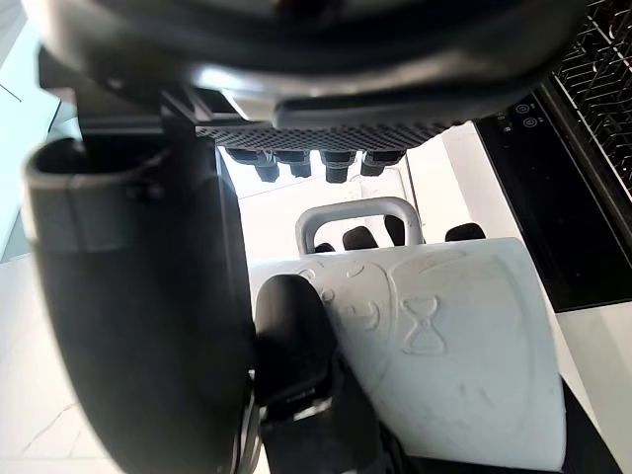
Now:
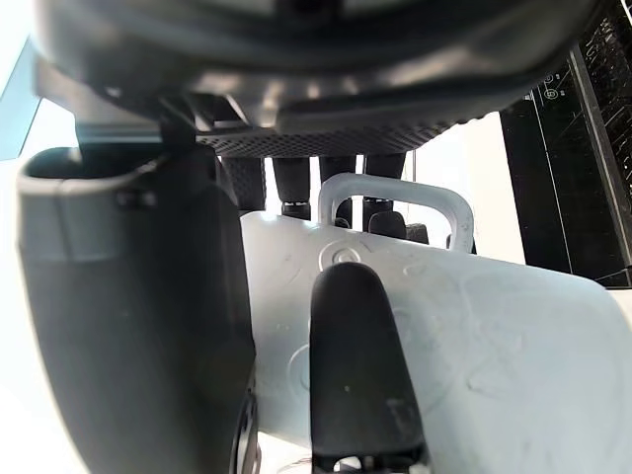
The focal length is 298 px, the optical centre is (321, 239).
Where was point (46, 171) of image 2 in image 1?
on the gripper
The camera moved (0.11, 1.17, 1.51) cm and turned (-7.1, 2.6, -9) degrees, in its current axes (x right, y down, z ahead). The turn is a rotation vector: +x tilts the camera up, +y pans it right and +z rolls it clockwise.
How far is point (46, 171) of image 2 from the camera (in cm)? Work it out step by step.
In image 1: it moves with the camera, so can't triangulate
Estimated depth ≈ 4.2 cm
